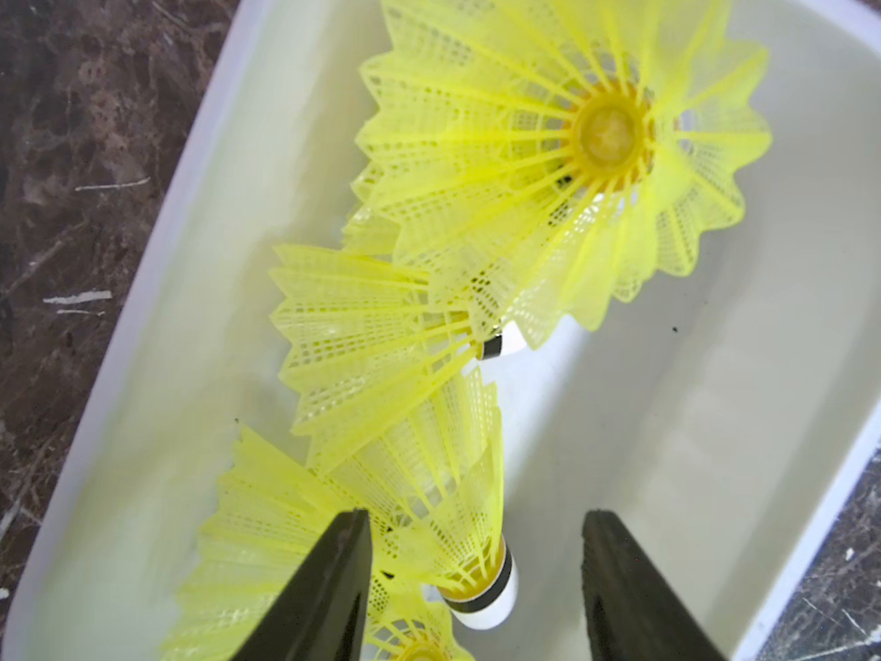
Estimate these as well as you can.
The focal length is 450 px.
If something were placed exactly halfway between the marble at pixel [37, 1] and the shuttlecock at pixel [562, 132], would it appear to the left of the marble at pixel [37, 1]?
no
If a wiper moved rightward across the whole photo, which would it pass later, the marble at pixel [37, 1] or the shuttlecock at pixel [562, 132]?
the shuttlecock
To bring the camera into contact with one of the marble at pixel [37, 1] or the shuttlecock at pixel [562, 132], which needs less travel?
the shuttlecock
